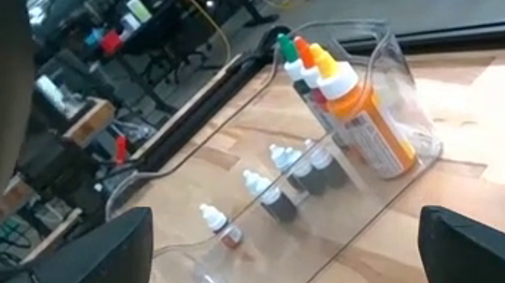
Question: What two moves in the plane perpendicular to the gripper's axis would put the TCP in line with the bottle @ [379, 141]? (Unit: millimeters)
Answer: Go 83 mm to the right and 62 mm down.

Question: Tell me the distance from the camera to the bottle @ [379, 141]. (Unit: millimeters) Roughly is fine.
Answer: Its depth is about 355 mm.

